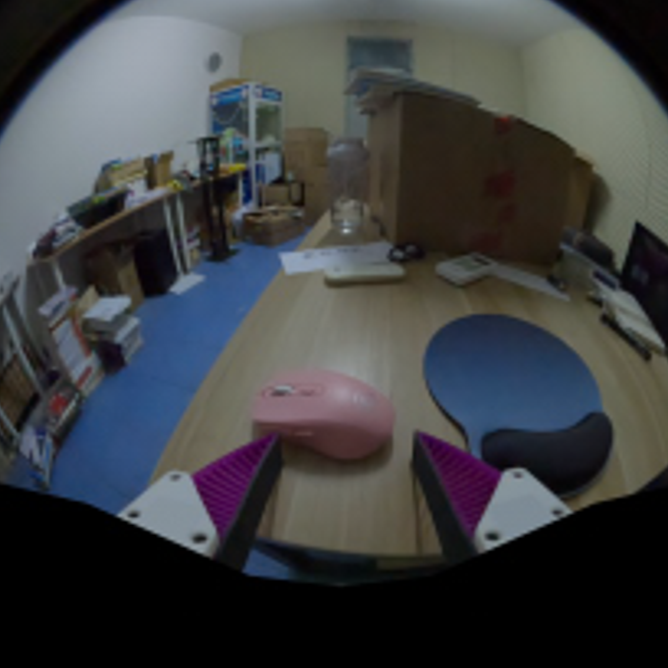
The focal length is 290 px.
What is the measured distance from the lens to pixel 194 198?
7.541ft

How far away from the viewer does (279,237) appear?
2542mm

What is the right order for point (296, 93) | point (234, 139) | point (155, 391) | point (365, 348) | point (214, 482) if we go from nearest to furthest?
1. point (214, 482)
2. point (365, 348)
3. point (155, 391)
4. point (234, 139)
5. point (296, 93)

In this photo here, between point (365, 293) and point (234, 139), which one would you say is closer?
point (365, 293)

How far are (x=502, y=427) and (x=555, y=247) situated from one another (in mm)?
554

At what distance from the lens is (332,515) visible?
0.524 ft

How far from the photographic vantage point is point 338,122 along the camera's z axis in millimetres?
3017

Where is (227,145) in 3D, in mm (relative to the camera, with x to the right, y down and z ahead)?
(-1227, -2122, 2563)

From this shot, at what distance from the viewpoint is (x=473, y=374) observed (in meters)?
0.255

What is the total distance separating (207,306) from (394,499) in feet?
5.965

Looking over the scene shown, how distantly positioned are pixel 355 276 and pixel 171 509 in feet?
1.228

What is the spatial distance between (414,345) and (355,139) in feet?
1.577

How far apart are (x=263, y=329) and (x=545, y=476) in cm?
31.8

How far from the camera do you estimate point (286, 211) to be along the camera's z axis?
102.81 inches

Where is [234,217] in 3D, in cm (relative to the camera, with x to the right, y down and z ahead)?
(-103.5, -118.8, 265.6)

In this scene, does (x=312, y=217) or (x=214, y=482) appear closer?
(x=214, y=482)

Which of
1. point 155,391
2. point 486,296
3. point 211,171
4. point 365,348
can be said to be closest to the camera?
point 365,348

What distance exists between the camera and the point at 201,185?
2.133m

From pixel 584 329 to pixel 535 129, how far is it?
15.79 inches

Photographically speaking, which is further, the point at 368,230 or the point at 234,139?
the point at 234,139

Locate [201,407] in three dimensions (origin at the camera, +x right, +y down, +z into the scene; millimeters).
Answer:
(-119, 66, 231)

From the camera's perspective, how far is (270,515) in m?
0.158

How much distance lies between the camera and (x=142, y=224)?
1929 millimetres
